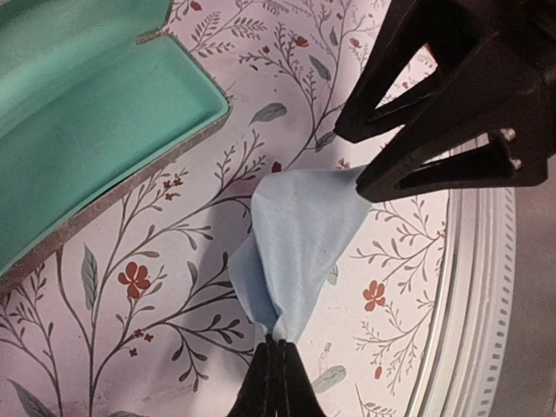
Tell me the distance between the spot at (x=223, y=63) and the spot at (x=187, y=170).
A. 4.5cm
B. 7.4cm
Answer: B
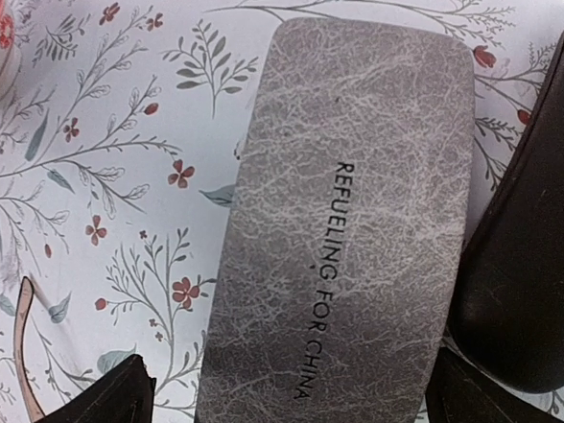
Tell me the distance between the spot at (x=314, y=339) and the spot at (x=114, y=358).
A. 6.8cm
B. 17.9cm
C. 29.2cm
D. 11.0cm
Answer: D
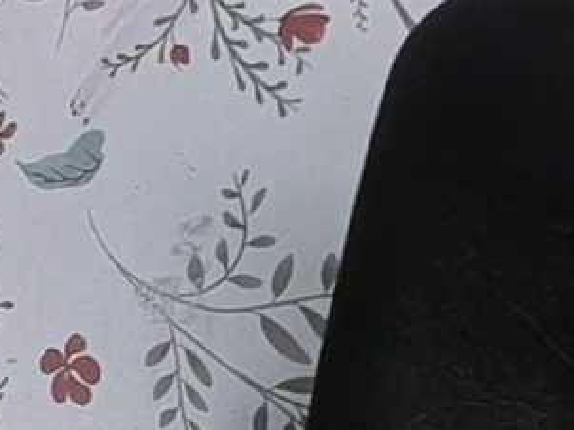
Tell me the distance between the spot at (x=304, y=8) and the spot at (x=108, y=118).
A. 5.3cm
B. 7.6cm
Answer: A
